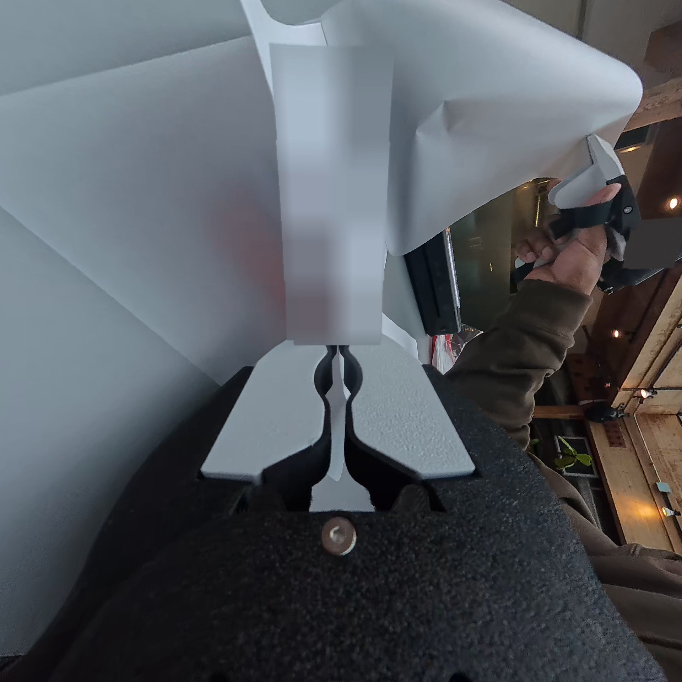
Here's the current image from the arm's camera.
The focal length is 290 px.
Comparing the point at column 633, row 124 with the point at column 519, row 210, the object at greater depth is the point at column 519, row 210.
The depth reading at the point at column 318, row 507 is 7 inches.
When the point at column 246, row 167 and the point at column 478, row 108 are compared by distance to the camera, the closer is the point at column 246, row 167.
